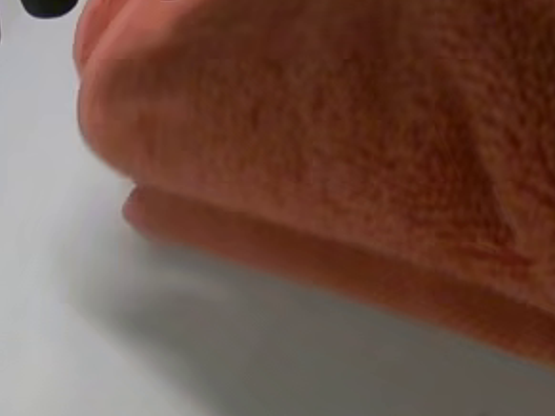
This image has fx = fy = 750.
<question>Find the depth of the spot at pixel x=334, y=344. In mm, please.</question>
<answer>170 mm</answer>
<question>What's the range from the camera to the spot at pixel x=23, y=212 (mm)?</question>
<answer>301 mm</answer>
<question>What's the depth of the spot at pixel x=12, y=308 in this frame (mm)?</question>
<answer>260 mm</answer>
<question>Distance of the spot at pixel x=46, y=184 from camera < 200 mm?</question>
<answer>no</answer>
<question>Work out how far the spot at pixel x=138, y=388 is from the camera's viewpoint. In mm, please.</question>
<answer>196 mm</answer>
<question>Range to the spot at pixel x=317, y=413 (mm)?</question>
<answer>161 mm</answer>
